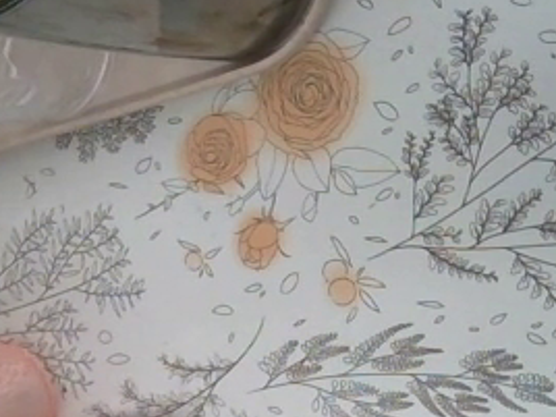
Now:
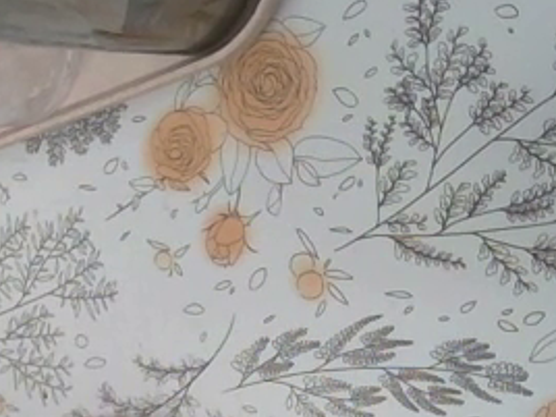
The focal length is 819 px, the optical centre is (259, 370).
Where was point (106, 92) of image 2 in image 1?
[144, 93]
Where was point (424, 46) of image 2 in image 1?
[467, 66]
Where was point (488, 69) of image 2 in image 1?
[529, 91]
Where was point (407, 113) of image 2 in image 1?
[447, 129]
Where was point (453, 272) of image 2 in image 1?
[485, 285]
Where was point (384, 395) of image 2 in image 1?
[412, 400]
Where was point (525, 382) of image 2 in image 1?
[551, 393]
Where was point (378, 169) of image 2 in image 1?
[416, 182]
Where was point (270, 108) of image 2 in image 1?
[310, 117]
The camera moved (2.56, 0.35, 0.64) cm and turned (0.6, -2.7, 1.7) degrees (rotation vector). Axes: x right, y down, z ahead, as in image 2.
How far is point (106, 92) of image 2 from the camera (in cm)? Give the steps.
Match in image 1: (144, 93)
Lens distortion: small
Corrected for the turn = (144, 93) rotated by (-0.6, 2.7, -1.7) degrees = (176, 107)
Parallax in x = 176 - 106 = 70 px
Pixels from centre = 176 - 259 = -83 px
Depth = (focal length × move right - pixels from centre × move ahead) / parallax = (819 × 2.56 - (-83) × 0.64) / 70 = (2096.64 - (-53.12)) / 70 = 2149.76 / 70 = 30.7 cm
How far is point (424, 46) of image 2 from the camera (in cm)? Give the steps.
Match in image 1: (467, 66)
Lens distortion: small
Corrected for the turn = (467, 66) rotated by (-0.6, 2.7, -1.7) degrees = (499, 65)
Parallax in x = 499 - 424 = 75 px
Pixels from centre = 499 - 259 = 240 px
Depth = (focal length × move right - pixels from centre × move ahead) / parallax = (819 × 2.56 - 240 × 0.64) / 75 = (2096.64 - 153.6) / 75 = 1943.04 / 75 = 25.9 cm
